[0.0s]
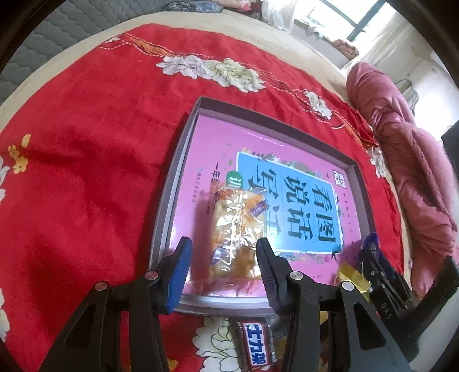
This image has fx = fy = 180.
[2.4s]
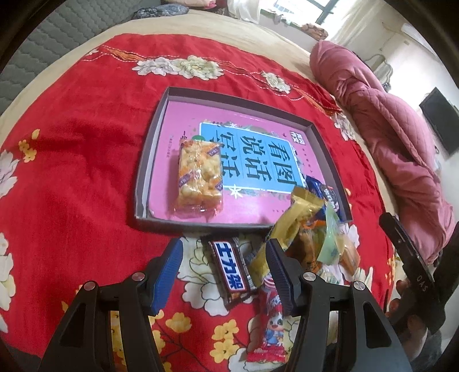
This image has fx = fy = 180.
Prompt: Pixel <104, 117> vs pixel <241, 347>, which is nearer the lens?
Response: pixel <241, 347>

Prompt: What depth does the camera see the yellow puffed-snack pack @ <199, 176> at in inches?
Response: approximately 7.1 inches

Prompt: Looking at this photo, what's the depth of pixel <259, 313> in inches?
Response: approximately 6.4 inches

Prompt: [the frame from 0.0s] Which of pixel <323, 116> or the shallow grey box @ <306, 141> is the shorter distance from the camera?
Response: the shallow grey box @ <306, 141>

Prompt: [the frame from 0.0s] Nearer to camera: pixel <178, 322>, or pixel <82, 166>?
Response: pixel <178, 322>

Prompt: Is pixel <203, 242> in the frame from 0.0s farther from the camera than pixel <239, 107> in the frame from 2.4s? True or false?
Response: false

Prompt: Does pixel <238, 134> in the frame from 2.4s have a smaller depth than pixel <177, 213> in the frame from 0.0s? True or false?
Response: false

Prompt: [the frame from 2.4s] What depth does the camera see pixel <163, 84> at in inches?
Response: approximately 10.8 inches

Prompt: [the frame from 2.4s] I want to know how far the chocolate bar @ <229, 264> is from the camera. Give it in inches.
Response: approximately 6.5 inches

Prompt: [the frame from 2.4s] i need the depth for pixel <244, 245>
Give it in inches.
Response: approximately 7.5 inches

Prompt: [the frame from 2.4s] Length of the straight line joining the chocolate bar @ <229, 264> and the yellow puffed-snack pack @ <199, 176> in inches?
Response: approximately 3.7 inches

